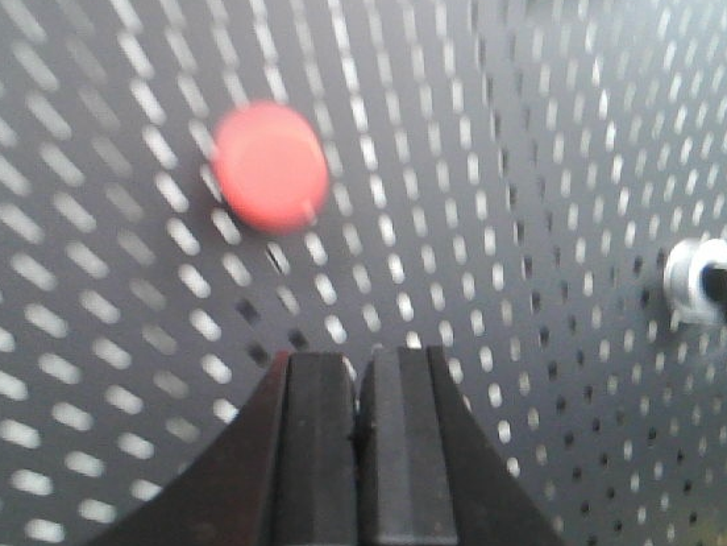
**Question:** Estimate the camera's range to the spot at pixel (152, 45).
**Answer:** 9.2 in

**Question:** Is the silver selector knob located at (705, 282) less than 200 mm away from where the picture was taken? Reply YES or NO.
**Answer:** NO

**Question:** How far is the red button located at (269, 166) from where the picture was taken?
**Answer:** 8.1 in

